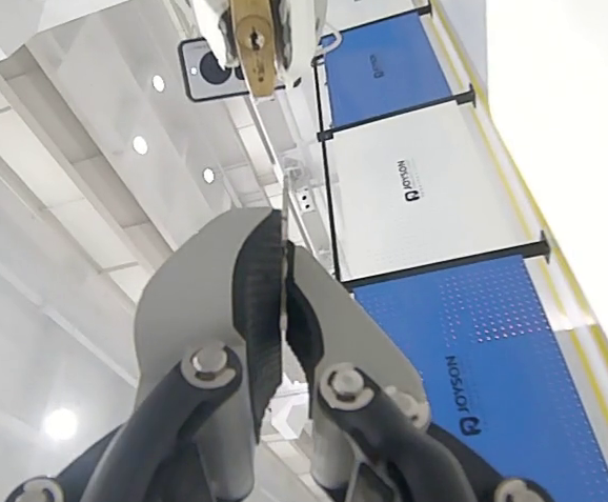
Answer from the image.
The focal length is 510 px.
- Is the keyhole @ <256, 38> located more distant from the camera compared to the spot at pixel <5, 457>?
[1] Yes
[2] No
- [2] No
